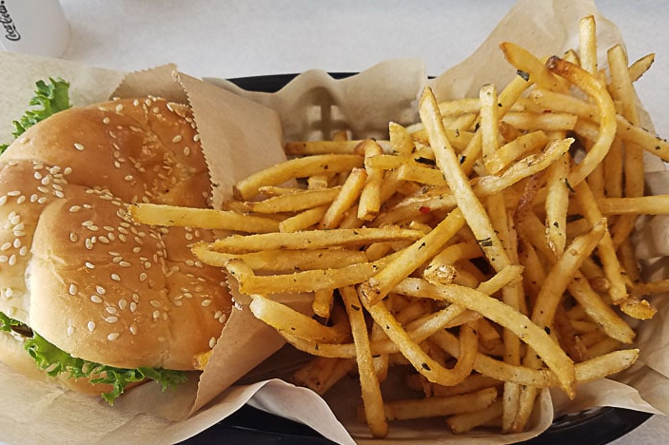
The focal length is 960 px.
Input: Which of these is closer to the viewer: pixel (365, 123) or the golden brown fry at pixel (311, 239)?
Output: the golden brown fry at pixel (311, 239)
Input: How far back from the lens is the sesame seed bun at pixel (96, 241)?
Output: 39.1 centimetres
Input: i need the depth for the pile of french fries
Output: 38.9 centimetres
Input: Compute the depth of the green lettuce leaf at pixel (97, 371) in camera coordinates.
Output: 39.4 centimetres
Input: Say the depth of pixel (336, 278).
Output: 37.4 centimetres
